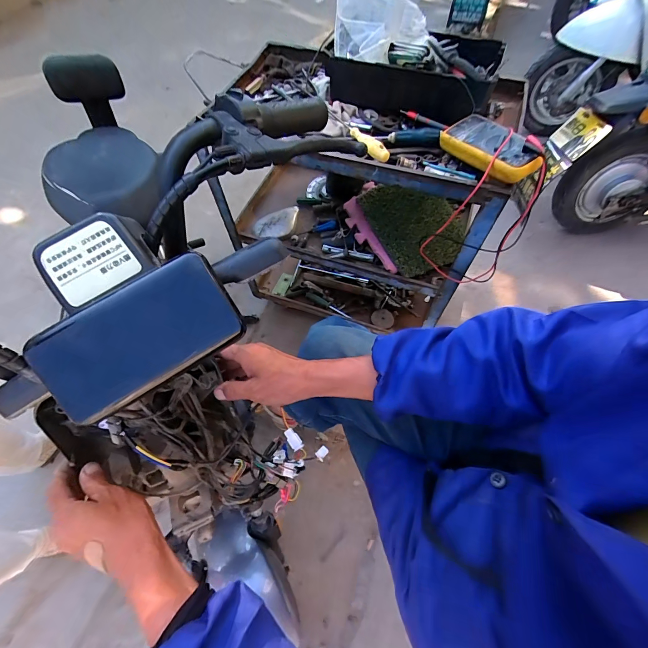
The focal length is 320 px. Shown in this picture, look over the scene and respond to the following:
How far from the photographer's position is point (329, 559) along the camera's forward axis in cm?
87.8

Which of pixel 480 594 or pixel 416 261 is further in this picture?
pixel 416 261

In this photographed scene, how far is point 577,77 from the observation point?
1.43m

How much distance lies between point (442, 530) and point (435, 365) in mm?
198

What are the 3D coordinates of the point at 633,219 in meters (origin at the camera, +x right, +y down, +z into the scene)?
(1.159, -0.390, 1.213)

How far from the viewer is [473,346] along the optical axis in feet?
1.17

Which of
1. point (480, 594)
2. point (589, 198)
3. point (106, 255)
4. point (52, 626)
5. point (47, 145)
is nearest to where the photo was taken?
point (106, 255)

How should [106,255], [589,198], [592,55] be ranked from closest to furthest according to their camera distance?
[106,255]
[589,198]
[592,55]

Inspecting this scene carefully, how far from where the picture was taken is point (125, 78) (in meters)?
1.66

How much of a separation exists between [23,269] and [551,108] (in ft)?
8.16

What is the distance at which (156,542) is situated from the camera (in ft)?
1.10

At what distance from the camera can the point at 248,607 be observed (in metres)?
0.29

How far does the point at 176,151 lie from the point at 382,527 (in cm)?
52.4

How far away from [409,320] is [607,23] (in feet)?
5.06

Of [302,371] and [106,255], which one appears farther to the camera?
[302,371]

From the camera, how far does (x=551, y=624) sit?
0.880 ft

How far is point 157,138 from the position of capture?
1.77m

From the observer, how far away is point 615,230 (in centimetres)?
127.6

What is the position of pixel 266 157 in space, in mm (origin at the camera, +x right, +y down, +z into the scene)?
(-52, -151, 296)

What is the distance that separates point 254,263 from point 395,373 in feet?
0.64

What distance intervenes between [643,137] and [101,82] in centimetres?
161.9

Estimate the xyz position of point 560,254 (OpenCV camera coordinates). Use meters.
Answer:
(0.952, -0.278, 1.302)
